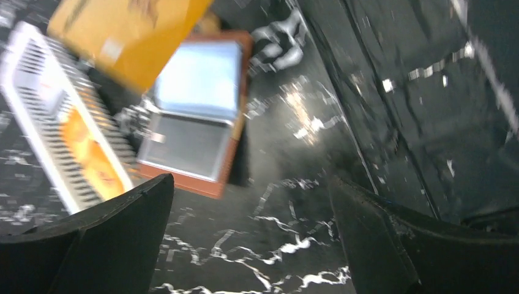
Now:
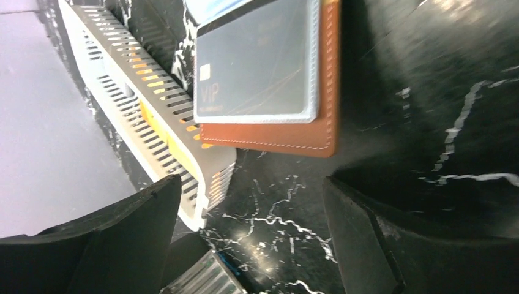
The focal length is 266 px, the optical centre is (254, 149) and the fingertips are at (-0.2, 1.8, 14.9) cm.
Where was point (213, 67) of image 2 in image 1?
[167, 139]
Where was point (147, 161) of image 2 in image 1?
[59, 174]
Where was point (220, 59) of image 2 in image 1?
[173, 136]
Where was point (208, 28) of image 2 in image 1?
[171, 117]
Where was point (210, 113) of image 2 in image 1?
[156, 161]
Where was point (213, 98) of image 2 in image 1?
[161, 154]
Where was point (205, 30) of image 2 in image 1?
[169, 116]
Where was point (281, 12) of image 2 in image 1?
[212, 132]
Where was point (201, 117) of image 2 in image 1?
[147, 161]
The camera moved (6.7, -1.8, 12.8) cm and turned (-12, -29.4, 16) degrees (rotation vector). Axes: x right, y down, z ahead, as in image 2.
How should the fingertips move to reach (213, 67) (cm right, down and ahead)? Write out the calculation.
In image 1: (167, 139)
Lens distortion: small
Corrected for the turn = (167, 139) rotated by (12, 29.4, -16) degrees = (298, 88)
Parallax in x = 298 - 213 = 85 px
Pixels from centre = 298 - 254 = 44 px
Depth = (focal length * move right - pixels from centre * move ahead) / parallax = (266 * 6.7 - 44 * 12.8) / 85 = (1782.2 - 563.2) / 85 = 1219 / 85 = 14.3 cm
Right of the camera = (x - centre x) * depth / focal length = (213 - 254) * 14.3 / 266 = -2.2 cm
Down from the camera = (y - centre y) * depth / focal length = (67 - 149) * 14.3 / 266 = -4.4 cm
From the fingertips = (right, down, depth) - fingertips = (-2.2, -4.4, 14.3) - (-0.2, 1.8, 14.9) = (-2.0, -6.2, -0.6) cm
Between the fingers? no
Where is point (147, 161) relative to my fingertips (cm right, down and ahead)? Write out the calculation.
In image 1: (59, 174)
Lens distortion: small
Corrected for the turn = (59, 174) rotated by (12, 29.4, -16) degrees = (226, 144)
Parallax in x = 226 - 147 = 79 px
Pixels from centre = 226 - 254 = -28 px
Depth = (focal length * move right - pixels from centre * move ahead) / parallax = (266 * 6.7 - (-28) * 12.8) / 79 = (1782.2 - (-358.4)) / 79 = 2140.6 / 79 = 27.1 cm
Right of the camera = (x - centre x) * depth / focal length = (147 - 254) * 27.1 / 266 = -10.9 cm
Down from the camera = (y - centre y) * depth / focal length = (161 - 149) * 27.1 / 266 = 1.2 cm
From the fingertips = (right, down, depth) - fingertips = (-10.9, 1.2, 27.1) - (-0.2, 1.8, 14.9) = (-10.7, -0.6, 12.2) cm
Between the fingers? no
